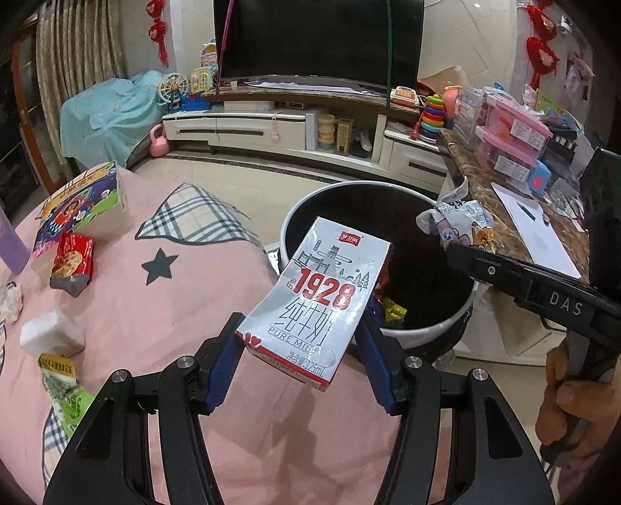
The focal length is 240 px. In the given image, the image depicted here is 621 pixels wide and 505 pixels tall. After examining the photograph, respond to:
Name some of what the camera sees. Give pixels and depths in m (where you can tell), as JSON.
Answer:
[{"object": "colourful box", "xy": [84, 200]}, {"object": "pink tablecloth", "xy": [175, 295], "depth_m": 0.205}, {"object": "red snack packet", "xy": [72, 262]}, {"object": "green wrapper", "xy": [66, 392]}, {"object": "white block", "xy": [51, 336]}, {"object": "marble counter", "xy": [487, 194], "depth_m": 0.382}]

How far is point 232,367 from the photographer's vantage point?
0.09 meters

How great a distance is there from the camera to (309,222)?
26.6 cm

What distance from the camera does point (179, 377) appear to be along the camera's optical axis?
66 mm

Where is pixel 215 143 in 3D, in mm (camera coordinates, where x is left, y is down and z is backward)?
(548, -738, -1389)

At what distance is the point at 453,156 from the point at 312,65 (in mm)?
956

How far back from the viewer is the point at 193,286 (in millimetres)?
212

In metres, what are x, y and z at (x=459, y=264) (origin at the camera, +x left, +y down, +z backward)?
(-0.107, 0.006, -0.134)

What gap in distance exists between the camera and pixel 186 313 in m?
0.19

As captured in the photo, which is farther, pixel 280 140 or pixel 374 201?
pixel 280 140

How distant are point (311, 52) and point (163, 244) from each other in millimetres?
1299

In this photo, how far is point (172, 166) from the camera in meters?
1.43

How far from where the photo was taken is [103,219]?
0.23 meters

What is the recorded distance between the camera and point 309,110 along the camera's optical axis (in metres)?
1.12

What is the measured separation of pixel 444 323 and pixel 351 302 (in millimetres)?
100

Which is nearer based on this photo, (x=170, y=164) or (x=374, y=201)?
(x=374, y=201)

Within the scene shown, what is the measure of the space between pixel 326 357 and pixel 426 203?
24.5 centimetres

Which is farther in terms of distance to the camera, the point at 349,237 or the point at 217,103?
the point at 217,103
